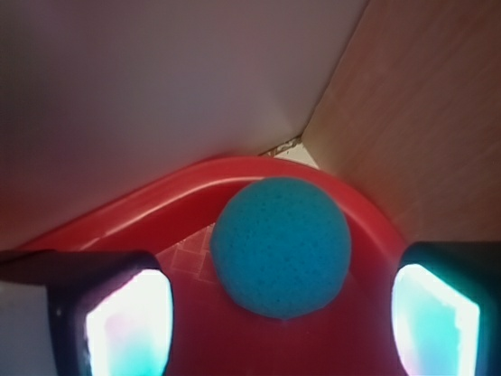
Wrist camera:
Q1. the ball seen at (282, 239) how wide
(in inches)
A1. About 1.6in

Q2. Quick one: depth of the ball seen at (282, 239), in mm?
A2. About 81mm

